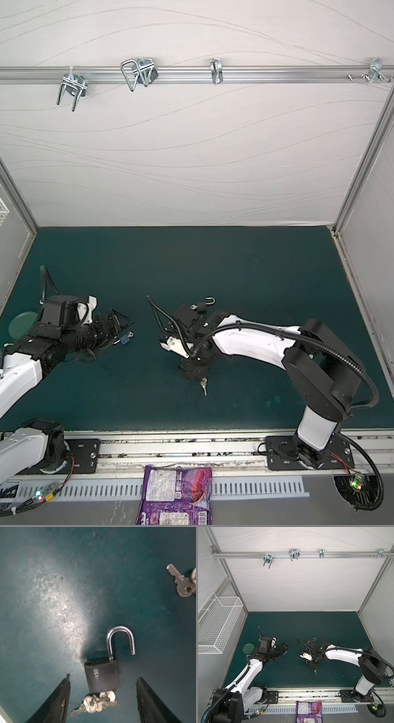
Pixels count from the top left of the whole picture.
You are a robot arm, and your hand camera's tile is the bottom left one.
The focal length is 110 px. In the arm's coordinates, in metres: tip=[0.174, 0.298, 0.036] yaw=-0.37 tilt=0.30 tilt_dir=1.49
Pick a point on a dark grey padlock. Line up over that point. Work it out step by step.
Dark grey padlock: pixel (101, 676)
Going straight down, the gripper lands at: (102, 674)
Gap right in the picture ≈ -0.001 m
Gap up in the picture ≈ -0.003 m
Picture right, in the arm's axes = (cos(yaw), sin(yaw)) = (cos(-0.37), sin(-0.37)) = (0.932, -0.362)
Picture up, in the arm's axes = (-sin(yaw), cos(yaw)) = (0.362, 0.932)
Move = gap right × picture right + gap up × picture up = -0.001 × (0.932, -0.362) + (-0.003) × (0.362, 0.932) = (-0.002, -0.002) m
Goal = tip + move = (0.174, 0.298) + (-0.002, -0.002) = (0.172, 0.296) m
Distance to move = √((-0.002)² + (-0.002)²) = 0.003 m
Lined up already (within 0.02 m)? 0.003 < 0.02, so yes
